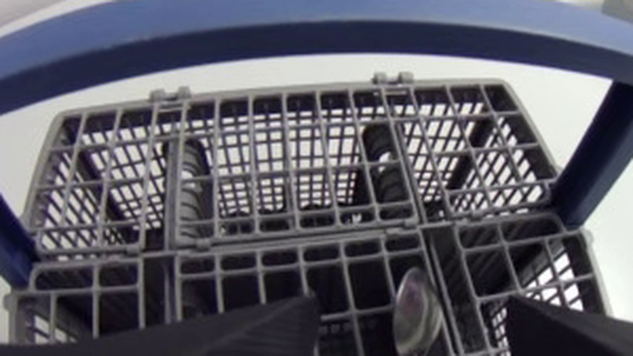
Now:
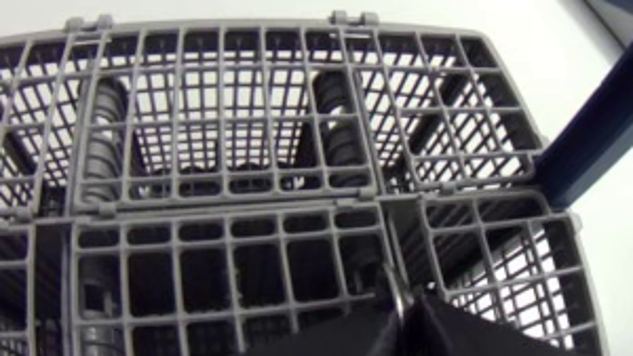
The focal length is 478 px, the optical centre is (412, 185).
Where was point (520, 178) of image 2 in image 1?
[540, 203]
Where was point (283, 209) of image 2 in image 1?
[344, 239]
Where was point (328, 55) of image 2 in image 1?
[373, 111]
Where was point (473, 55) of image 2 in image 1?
[497, 101]
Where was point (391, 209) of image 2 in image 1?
[431, 235]
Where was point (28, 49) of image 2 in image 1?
[119, 117]
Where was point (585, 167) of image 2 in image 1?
[586, 192]
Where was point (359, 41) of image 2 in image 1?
[399, 97]
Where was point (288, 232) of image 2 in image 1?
[348, 256]
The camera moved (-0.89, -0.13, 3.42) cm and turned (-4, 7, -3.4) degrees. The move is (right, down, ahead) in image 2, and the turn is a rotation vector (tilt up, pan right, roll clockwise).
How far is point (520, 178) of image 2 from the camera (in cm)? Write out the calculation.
Match in image 1: (540, 203)
Lens distortion: small
With the camera's turn undone = (540, 203) rotated by (4, -7, 3.4) degrees = (479, 175)
Parallax in x = 479 − 520 = -41 px
Pixels from centre = 479 − 412 = 67 px
Depth = (focal length × move right − pixels from centre × move ahead) / parallax = (478 × (-0.89) − 67 × 3.42) / (-41) = (-425.42 − 229.14) / (-41) = -654.56 / (-41) = 16.0 cm
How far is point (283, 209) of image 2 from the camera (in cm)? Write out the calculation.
Match in image 1: (344, 239)
Lens distortion: small
With the camera's turn undone = (344, 239) rotated by (4, -7, 3.4) degrees = (281, 200)
Parallax in y = 200 − 209 = -9 px, too small to triangulate
Estimated depth ≈ 12.7 cm
